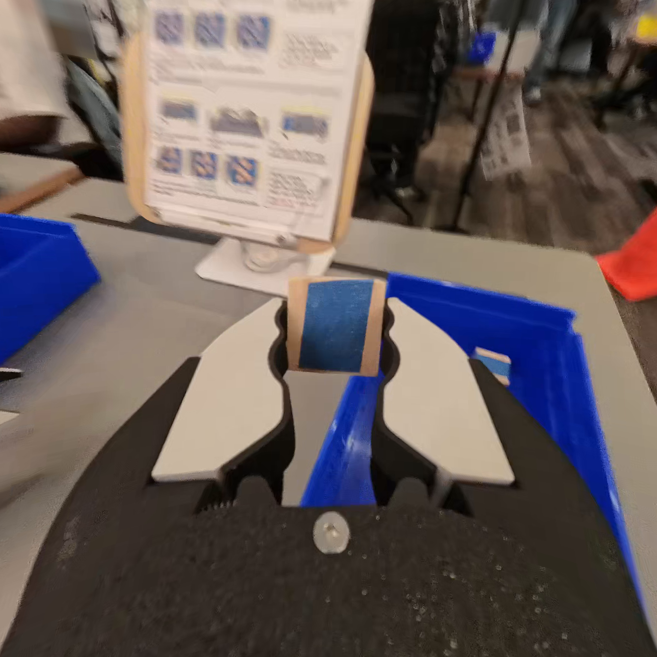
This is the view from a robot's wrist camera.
Distance, the spot at (x=506, y=290) to the spot at (x=540, y=93) (millimetres)?

5210 millimetres

Could you estimate how far the spot at (x=422, y=159) is from the camera (millimetres)?

2598 millimetres

closer one? the spot at (x=205, y=394) / the spot at (x=53, y=464)

the spot at (x=205, y=394)

I'm trying to figure out if the spot at (x=506, y=290) or the spot at (x=512, y=359) is closer to the camera. Which?

the spot at (x=512, y=359)

From where this photo was taken, how far away is the spot at (x=540, y=93) (millimetres)?

3892 millimetres

